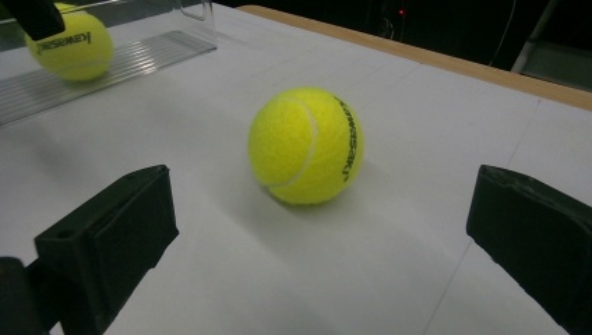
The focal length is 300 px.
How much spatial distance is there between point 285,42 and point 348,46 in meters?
0.080

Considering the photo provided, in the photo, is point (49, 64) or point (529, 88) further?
point (529, 88)

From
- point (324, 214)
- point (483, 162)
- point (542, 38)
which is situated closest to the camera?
point (324, 214)

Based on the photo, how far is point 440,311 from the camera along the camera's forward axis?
0.461ft

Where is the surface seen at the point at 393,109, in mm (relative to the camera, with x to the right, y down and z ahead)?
(87, -51, 271)

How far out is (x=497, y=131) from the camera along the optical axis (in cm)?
24.7

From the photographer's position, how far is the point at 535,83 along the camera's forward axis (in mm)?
345

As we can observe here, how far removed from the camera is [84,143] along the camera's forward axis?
0.751 feet

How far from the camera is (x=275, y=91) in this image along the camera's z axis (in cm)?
29.3

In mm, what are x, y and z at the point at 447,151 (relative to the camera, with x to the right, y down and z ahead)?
(114, -12, 228)

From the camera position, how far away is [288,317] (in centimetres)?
13.8

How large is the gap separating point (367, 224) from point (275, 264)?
0.193 feet

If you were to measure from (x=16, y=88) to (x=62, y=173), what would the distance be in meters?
0.148

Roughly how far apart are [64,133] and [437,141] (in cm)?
29.4

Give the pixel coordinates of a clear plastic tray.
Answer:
(117, 60)

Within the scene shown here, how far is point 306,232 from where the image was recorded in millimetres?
172

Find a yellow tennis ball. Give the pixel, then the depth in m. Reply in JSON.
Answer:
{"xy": [306, 145], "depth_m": 0.145}

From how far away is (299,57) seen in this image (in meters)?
0.350

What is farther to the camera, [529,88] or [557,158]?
[529,88]
